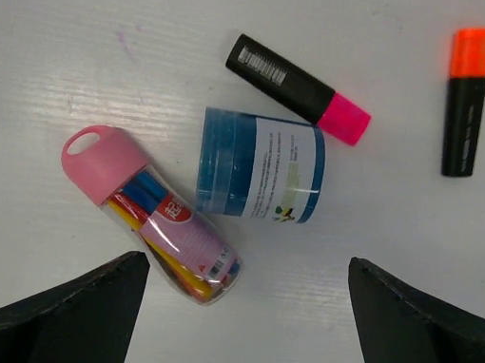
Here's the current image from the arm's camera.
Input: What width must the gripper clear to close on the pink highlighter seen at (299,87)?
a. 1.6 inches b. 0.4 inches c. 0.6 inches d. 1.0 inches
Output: d. 1.0 inches
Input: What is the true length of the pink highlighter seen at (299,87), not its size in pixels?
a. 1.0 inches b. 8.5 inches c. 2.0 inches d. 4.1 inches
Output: d. 4.1 inches
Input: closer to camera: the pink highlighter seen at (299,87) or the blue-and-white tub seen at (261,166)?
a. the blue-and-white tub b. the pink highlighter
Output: a. the blue-and-white tub
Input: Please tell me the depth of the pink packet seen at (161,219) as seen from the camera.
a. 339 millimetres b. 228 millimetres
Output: b. 228 millimetres
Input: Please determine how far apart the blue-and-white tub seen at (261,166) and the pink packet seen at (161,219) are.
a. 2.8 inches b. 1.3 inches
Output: a. 2.8 inches
